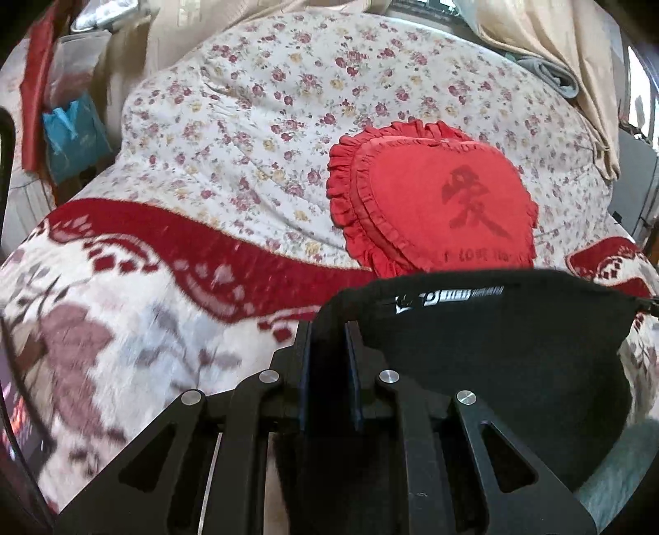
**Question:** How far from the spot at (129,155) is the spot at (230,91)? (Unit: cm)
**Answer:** The vector from the spot at (230,91) to the spot at (129,155) has a length of 31.2 centimetres.

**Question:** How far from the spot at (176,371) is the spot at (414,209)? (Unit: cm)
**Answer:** The vector from the spot at (414,209) to the spot at (176,371) has a length of 35.8 centimetres.

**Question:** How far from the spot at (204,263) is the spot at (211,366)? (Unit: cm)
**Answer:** The vector from the spot at (211,366) to the spot at (204,263) has a length of 12.7 centimetres.

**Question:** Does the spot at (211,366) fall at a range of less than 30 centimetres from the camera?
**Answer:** Yes

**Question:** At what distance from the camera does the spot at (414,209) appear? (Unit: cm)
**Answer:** The depth of the spot at (414,209) is 34.2 centimetres.

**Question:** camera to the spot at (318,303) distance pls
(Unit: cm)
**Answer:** The spot at (318,303) lies at roughly 32.0 centimetres from the camera.

